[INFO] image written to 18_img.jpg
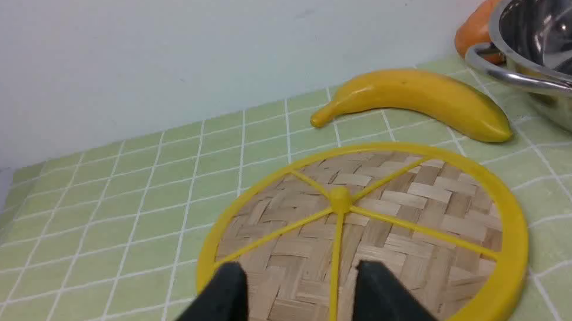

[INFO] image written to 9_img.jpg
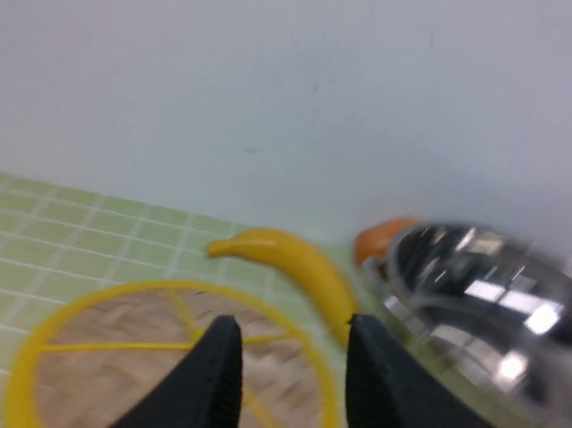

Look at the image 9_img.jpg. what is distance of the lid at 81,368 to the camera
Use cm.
approximately 31.9 cm
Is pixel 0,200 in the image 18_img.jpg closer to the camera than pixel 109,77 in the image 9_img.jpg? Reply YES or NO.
NO
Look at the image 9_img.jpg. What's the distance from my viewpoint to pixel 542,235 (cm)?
approximately 62.8 cm
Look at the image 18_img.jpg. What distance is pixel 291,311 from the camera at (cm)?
approximately 30.5 cm
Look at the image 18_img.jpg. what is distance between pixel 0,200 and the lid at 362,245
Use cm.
approximately 46.5 cm
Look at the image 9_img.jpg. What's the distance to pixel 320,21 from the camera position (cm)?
approximately 50.8 cm
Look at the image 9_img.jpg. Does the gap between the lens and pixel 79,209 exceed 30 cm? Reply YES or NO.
YES
